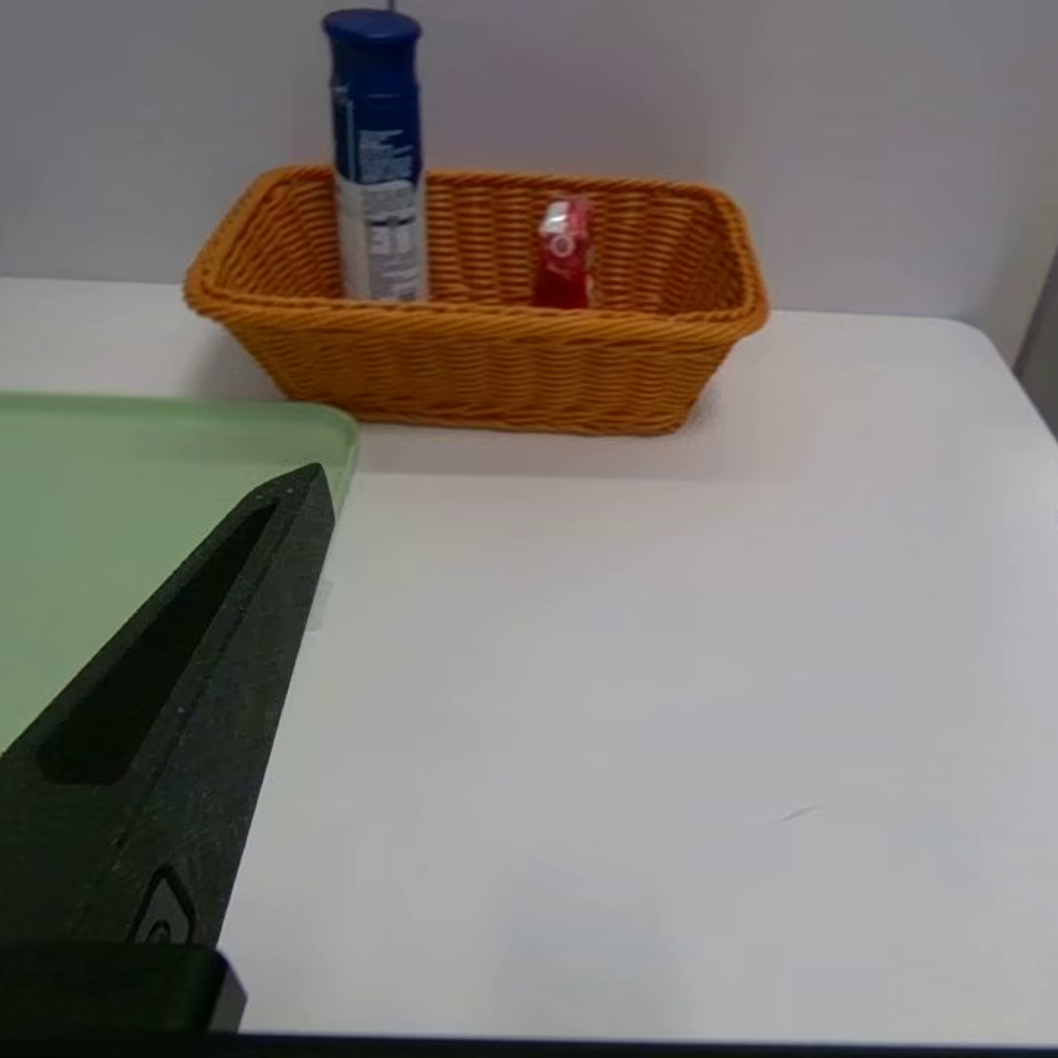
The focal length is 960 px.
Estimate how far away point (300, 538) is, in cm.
10.6
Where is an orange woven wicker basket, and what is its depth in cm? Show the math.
Pixel: (469, 357)
Edge pixels: (185, 286), (766, 314)
Size in the image = sqrt((766 - 185)^2 + (314 - 286)^2) = 582 px
True size: about 28.2 cm
Distance = focal length * true size / size in the image = 960 * 28.2 / 582 = 46.5 cm
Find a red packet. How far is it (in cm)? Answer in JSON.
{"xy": [562, 222], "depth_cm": 50.2}
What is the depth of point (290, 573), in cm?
10.3
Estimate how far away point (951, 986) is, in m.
0.311
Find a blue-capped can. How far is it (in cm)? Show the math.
Pixel: (359, 127)
Edge pixels: (335, 156), (420, 153)
Size in the image = sqrt((420 - 335)^2 + (156 - 153)^2) = 85 px
True size: about 4.4 cm
Distance = focal length * true size / size in the image = 960 * 4.4 / 85 = 49.7 cm
